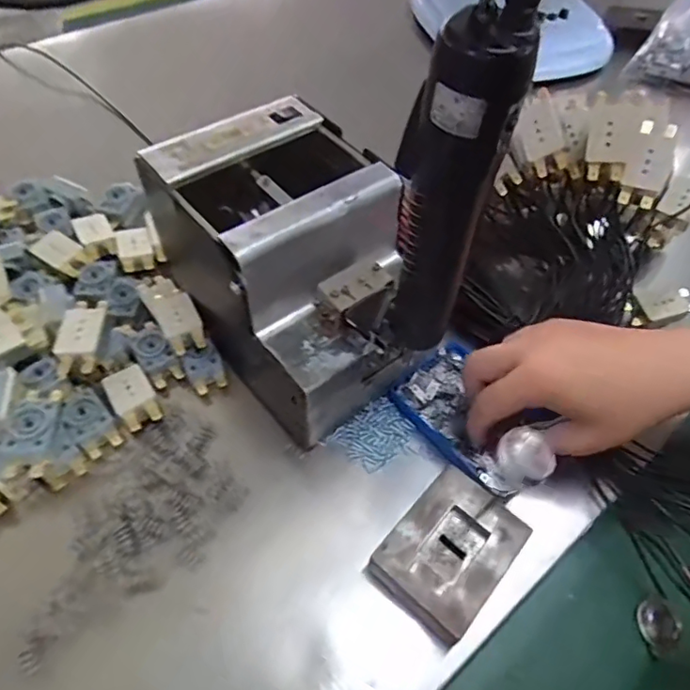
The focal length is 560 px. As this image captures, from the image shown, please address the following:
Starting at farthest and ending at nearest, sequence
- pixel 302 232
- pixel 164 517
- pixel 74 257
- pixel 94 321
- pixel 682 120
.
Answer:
pixel 682 120 > pixel 74 257 > pixel 94 321 > pixel 164 517 > pixel 302 232

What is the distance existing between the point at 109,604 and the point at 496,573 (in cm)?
22.3

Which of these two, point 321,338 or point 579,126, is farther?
point 579,126

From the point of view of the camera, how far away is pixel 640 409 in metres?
0.335

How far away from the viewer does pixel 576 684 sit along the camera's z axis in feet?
1.226

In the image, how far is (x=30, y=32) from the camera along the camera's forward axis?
188.1 cm

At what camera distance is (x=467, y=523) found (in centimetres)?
34.6

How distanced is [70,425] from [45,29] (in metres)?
2.076

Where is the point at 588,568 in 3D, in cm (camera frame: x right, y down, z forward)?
(16.1, 14.7, 36.9)

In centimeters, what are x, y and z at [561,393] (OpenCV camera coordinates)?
(13.3, 2.9, 33.8)

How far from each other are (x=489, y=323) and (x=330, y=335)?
0.148 metres

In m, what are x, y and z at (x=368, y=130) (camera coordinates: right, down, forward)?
(0.021, -0.189, 0.485)

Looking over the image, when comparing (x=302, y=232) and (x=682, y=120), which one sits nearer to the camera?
(x=302, y=232)

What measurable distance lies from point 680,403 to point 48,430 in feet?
1.273

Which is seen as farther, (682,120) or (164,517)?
(682,120)

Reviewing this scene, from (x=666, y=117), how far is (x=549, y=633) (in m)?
0.706

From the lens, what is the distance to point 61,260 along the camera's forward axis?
466 mm

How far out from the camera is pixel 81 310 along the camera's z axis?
408 millimetres

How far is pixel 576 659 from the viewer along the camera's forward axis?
0.374 metres

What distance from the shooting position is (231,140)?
1.216ft

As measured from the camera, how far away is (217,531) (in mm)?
366

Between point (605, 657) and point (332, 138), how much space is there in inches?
15.53

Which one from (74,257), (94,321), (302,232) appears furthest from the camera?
(74,257)
